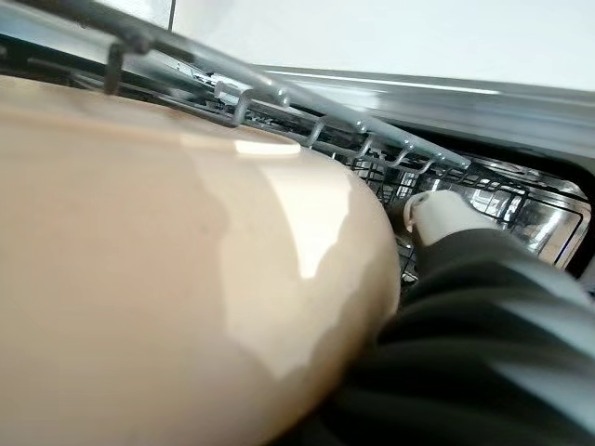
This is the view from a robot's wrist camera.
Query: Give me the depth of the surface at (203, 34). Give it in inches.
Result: 15 inches
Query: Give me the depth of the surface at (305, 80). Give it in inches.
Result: 10 inches
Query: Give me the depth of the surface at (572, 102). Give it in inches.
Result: 5 inches
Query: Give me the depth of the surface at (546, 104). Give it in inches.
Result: 5 inches
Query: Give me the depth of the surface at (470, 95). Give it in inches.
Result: 6 inches
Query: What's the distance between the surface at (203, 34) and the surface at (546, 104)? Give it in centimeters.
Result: 40 centimeters
